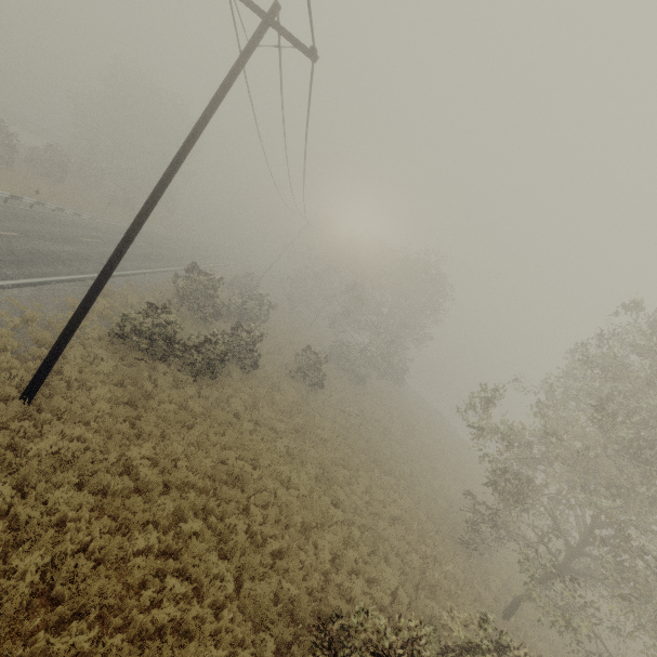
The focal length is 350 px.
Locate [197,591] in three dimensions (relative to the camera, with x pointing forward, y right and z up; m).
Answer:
(8.32, -3.10, -6.24)

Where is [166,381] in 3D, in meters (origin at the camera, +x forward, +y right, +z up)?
(14.88, -6.91, -2.27)

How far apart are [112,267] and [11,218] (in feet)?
53.9

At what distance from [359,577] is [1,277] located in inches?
693

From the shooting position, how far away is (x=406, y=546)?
48.4 feet

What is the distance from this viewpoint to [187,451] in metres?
12.0

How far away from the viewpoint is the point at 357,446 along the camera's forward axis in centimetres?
2035

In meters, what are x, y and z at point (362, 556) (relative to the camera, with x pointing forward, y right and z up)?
(12.63, 1.22, -8.29)

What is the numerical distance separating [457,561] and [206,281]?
66.9ft

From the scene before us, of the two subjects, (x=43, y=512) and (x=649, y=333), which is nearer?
(x=43, y=512)

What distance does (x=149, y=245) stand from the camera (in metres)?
33.1

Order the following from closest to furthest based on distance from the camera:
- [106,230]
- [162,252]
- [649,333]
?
1. [649,333]
2. [106,230]
3. [162,252]

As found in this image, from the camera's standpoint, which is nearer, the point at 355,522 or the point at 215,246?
the point at 355,522

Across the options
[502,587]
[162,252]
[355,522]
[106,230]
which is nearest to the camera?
[355,522]

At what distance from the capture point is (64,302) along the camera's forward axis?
51.3 feet

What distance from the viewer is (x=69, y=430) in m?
9.68

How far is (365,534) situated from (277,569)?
485 cm

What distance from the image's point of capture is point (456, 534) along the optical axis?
18191 millimetres

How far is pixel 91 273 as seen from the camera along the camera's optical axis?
19695mm

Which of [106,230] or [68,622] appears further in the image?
[106,230]
